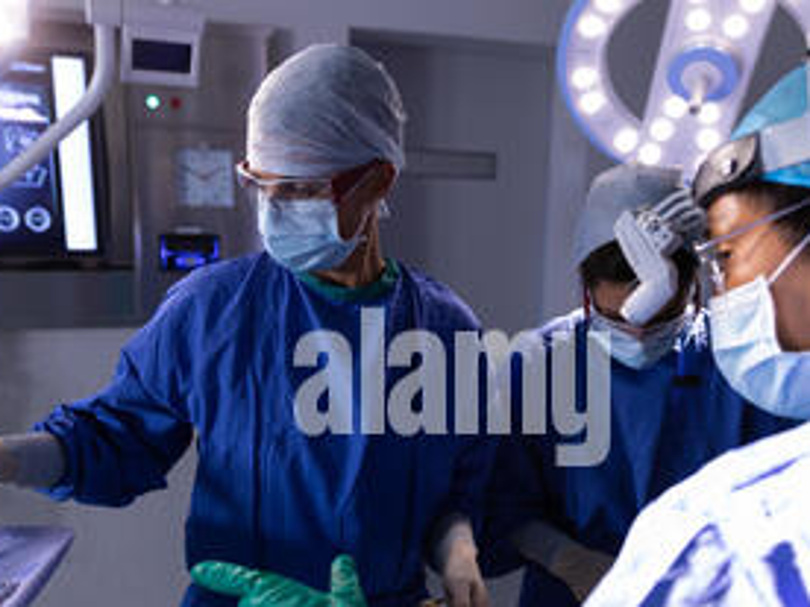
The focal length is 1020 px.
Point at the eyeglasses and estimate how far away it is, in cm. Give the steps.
Location: (300, 186)
Edges: (242, 186), (362, 180)
Span in the image = √((362 - 242)² + (186 - 180)²) = 120 px
Real span ≈ 15.3 cm
Distance = focal length × real span / span in the image = 1020 × 15.3 / 120 = 130.1 cm
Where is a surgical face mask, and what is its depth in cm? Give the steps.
Location: (767, 356)
Edges: (761, 277), (796, 417)
Span in the image = √((796 - 761)² + (417 - 277)²) = 144 px
Real span ≈ 13.1 cm
Distance = focal length × real span / span in the image = 1020 × 13.1 / 144 = 92.8 cm
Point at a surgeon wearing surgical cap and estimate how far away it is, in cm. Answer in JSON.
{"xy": [262, 435], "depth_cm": 129.9}
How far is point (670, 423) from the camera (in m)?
1.45
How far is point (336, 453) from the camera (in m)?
1.32
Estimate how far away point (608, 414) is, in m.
1.46
